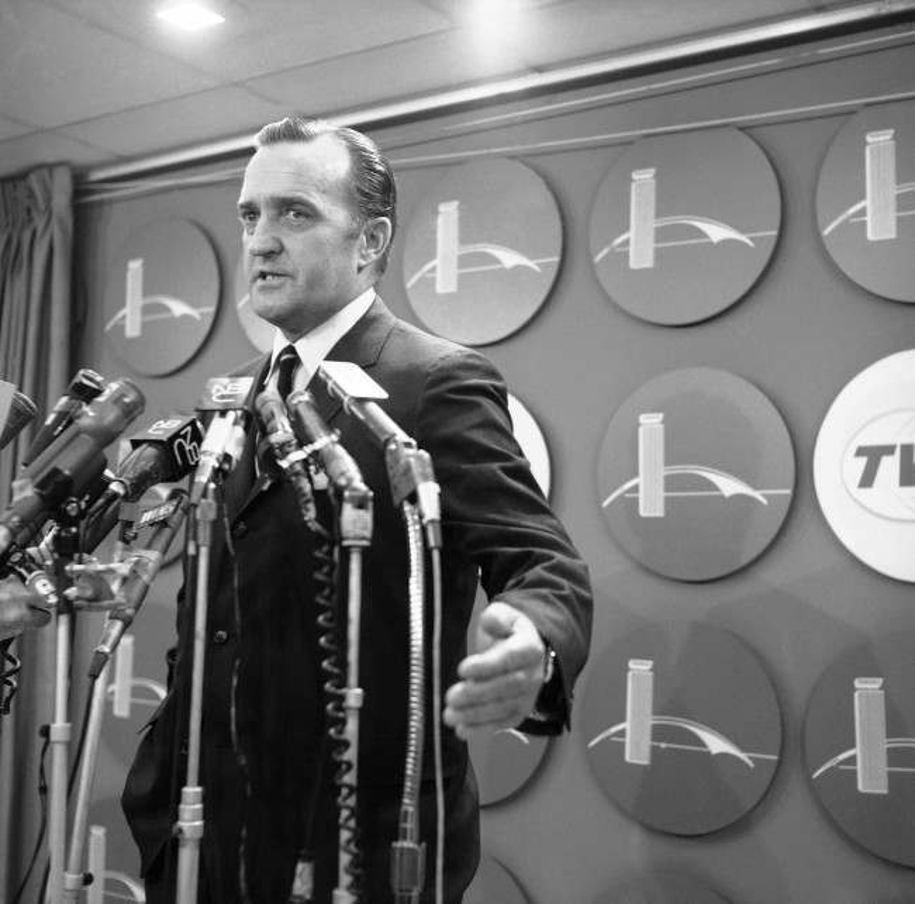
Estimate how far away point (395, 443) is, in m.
1.067
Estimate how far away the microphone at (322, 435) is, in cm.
111.7
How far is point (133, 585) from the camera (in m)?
1.228
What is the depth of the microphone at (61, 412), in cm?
124.4
